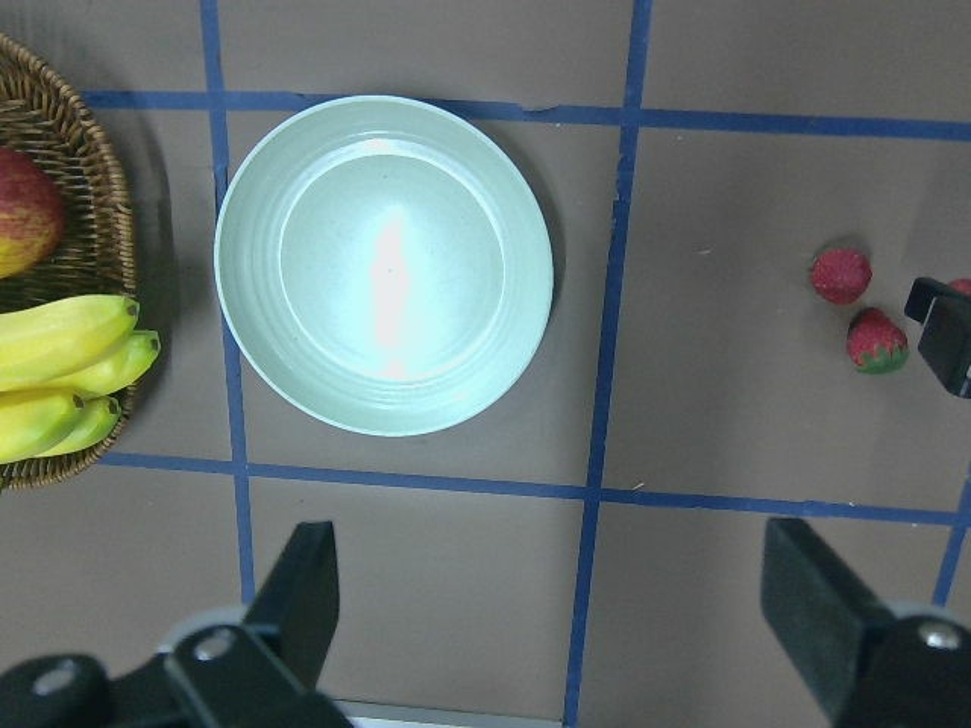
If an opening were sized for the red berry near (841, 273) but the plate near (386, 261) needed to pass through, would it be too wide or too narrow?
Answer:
too narrow
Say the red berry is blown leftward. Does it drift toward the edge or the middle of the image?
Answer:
the middle
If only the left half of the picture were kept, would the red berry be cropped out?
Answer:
yes
